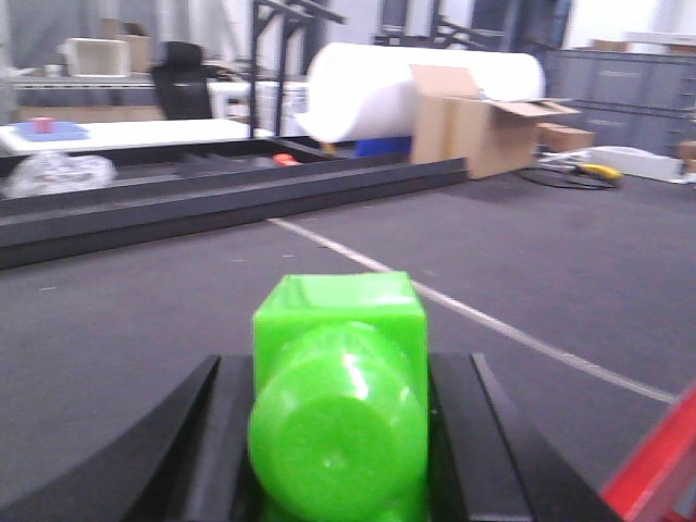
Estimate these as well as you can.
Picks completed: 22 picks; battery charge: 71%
<question>How far off is the large white roll at (370, 82) from whoever took this picture? Reply in plain English.</question>
<answer>About 194.1 centimetres.</answer>
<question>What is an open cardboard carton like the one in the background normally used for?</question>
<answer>It is normally used for packing, storing or shipping things.</answer>
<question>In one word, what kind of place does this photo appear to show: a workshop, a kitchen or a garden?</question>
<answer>Workshop</answer>
<question>So how far away from us is the spot at pixel (85, 450) in this picture? Reply in plain English.</question>
<answer>That's 52.0 centimetres.</answer>
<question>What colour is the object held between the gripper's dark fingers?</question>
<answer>Bright green</answer>
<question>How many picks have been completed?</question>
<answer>22 picks have been completed.</answer>
